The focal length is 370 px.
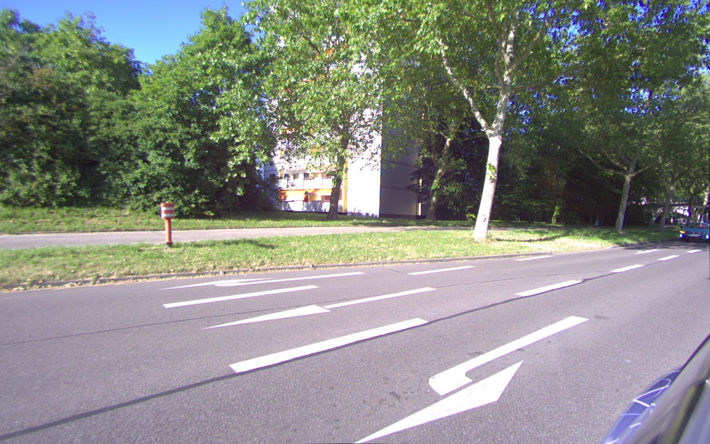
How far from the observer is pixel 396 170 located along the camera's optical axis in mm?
41090

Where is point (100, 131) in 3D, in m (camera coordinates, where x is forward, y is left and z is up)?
(16.28, 11.07, 3.68)

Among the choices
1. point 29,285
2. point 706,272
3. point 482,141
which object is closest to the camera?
point 29,285

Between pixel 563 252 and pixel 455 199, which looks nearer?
pixel 563 252

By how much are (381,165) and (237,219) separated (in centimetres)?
2322

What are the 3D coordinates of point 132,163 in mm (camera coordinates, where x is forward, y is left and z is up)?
(16837, 9976, 2384)

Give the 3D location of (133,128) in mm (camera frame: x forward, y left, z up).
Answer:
(16761, 9901, 3914)

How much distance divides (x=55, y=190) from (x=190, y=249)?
9191 mm

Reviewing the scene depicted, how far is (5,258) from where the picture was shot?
7788 millimetres

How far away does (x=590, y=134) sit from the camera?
33.0 meters

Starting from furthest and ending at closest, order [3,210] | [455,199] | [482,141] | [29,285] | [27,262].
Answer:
[482,141] > [455,199] > [3,210] > [27,262] > [29,285]

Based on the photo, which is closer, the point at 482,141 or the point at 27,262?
the point at 27,262

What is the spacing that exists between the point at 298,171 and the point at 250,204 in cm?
3104

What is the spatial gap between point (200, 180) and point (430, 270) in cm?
1260

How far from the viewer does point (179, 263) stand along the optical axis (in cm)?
890

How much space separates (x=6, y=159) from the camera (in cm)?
1474

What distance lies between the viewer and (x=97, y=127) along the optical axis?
16404 millimetres

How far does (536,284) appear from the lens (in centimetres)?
833

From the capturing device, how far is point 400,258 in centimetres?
1177

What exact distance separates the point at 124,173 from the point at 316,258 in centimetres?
1083

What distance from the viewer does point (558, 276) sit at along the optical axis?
956 centimetres

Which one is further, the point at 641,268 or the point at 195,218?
the point at 195,218

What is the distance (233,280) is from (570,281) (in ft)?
26.1
